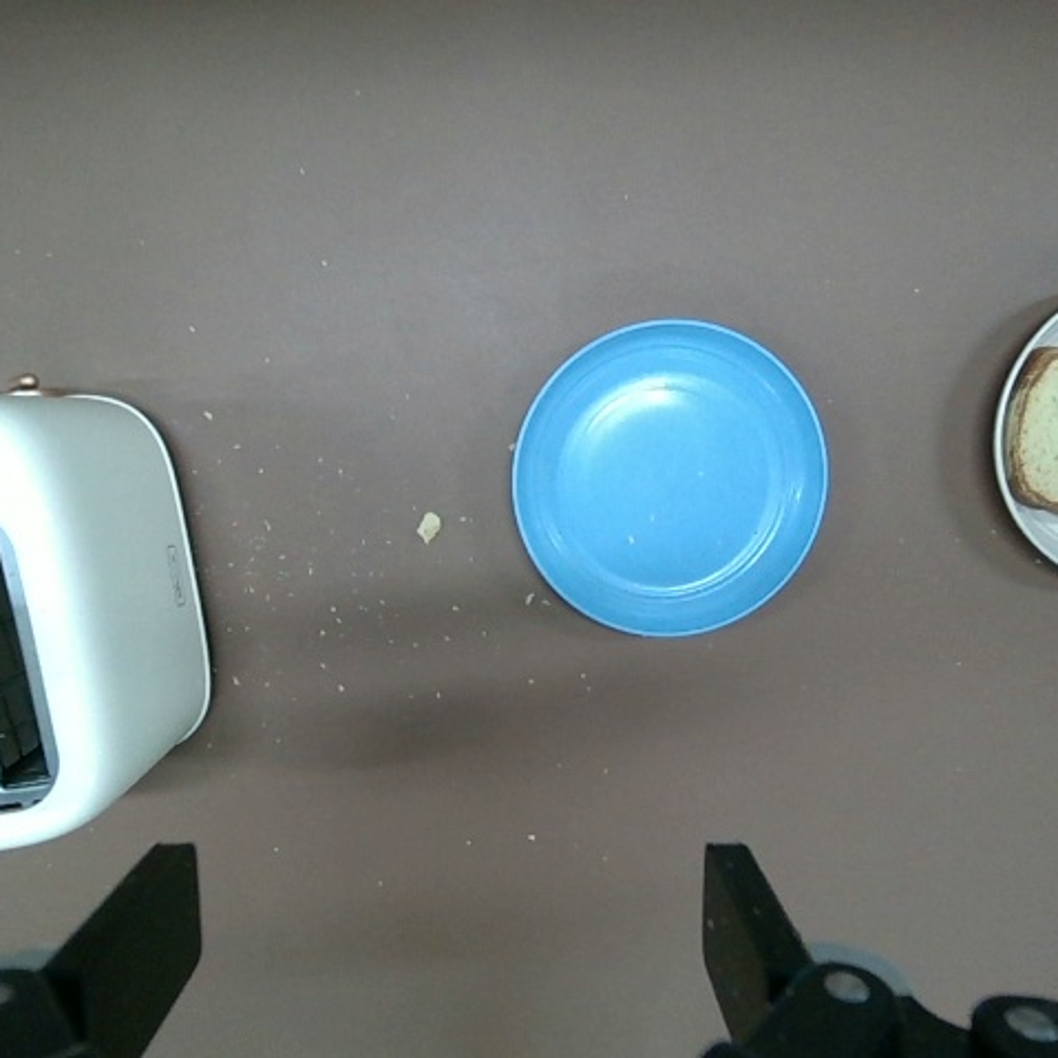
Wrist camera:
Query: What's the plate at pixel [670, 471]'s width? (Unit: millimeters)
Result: Probably around 197 mm.
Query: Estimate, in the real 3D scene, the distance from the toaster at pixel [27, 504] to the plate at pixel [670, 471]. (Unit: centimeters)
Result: Roughly 36.2 cm in a straight line.
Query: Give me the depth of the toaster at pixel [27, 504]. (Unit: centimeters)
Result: Roughly 39.4 cm.
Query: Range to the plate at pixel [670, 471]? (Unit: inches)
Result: Depth: 21.6 in.
